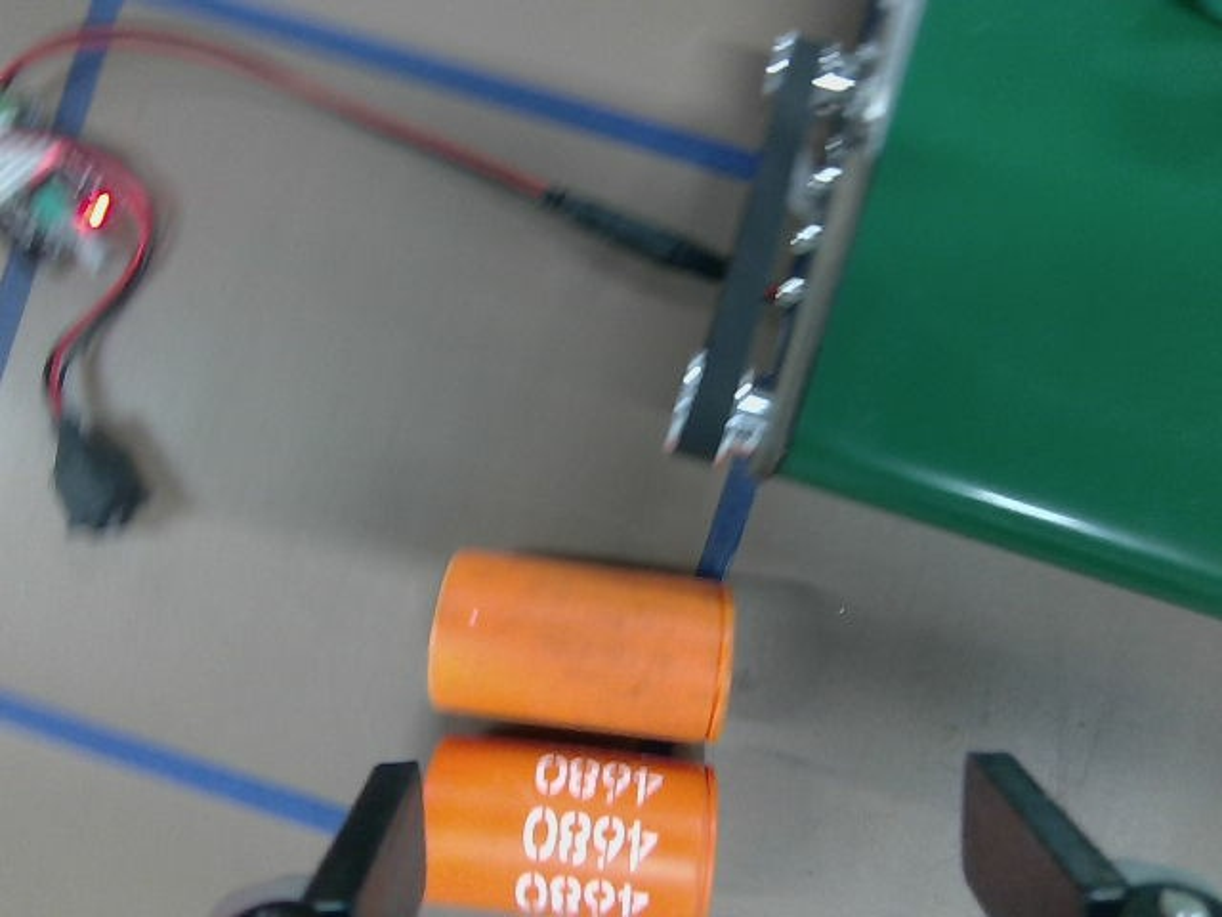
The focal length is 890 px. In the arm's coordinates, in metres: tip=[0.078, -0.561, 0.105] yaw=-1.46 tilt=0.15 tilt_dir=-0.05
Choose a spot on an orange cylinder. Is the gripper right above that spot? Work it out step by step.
Orange cylinder: pixel (621, 650)
Spot straight below the gripper: (656, 680)
Error right in the picture ≈ -0.009 m
Error up in the picture ≈ 0.008 m
Picture right, in the arm's axes = (cos(yaw), sin(yaw)) = (cos(-1.46), sin(-1.46)) = (0.111, -0.994)
Picture up, in the arm's axes = (-sin(yaw), cos(yaw)) = (0.994, 0.111)
Move = error right × picture right + error up × picture up = -0.009 × (0.111, -0.994) + 0.008 × (0.994, 0.111) = (0.007, 0.010) m
New position = tip + move = (0.078, -0.561) + (0.007, 0.010) = (0.085, -0.551) m
Distance to move = √(0.007² + 0.010²) = 0.012 m
Lined up (within 0.02 m)? 0.012 < 0.02, so yes
